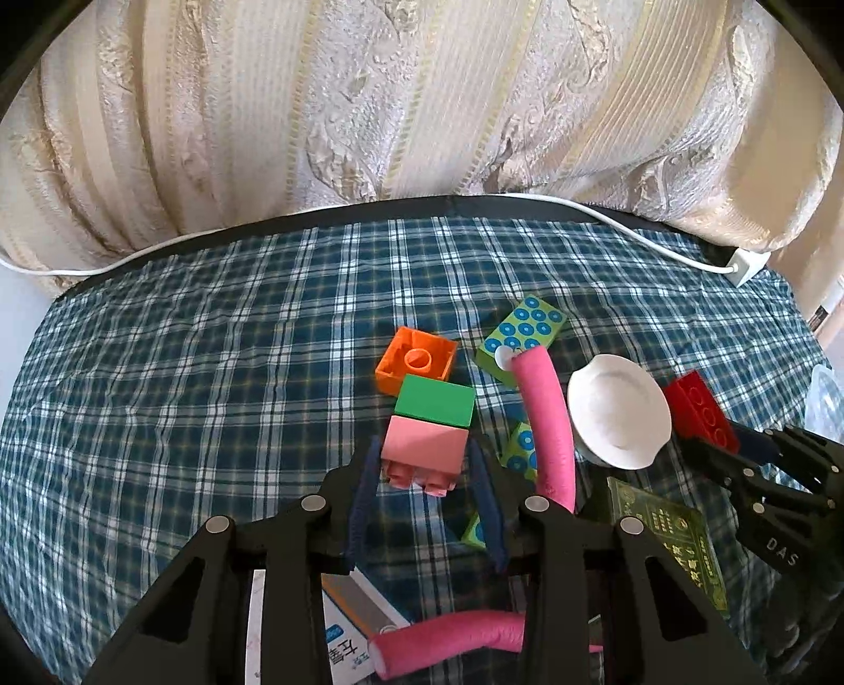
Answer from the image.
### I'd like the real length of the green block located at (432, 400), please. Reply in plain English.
Taking its longest dimension, the green block located at (432, 400) measures about 30 millimetres.

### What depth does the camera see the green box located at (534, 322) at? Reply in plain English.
The green box located at (534, 322) appears at a camera distance of 183 millimetres.

